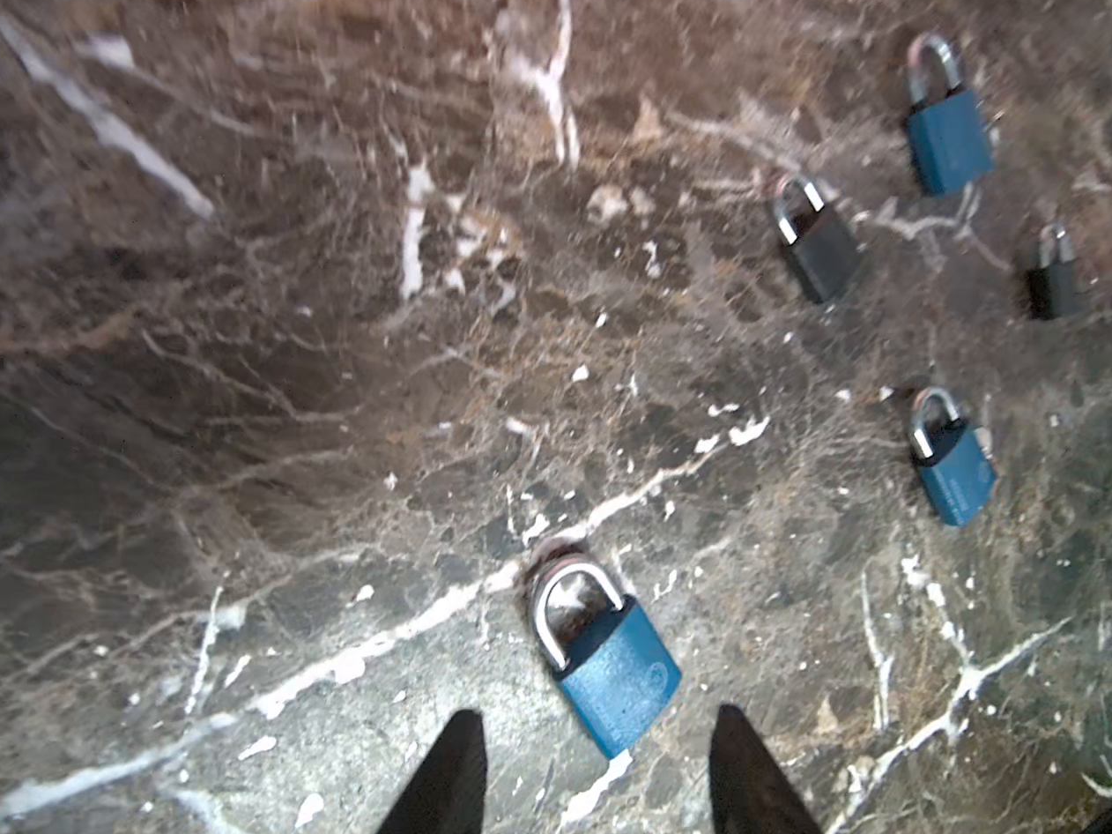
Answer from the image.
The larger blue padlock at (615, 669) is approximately 3.5 cm in width.
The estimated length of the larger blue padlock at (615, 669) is 6.3 cm.
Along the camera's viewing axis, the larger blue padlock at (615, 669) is 19.6 cm out.
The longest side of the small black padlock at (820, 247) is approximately 5.3 cm.
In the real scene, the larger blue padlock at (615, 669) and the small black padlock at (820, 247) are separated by 17.7 cm, point to point.
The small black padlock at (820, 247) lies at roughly 25.0 cm from the camera.
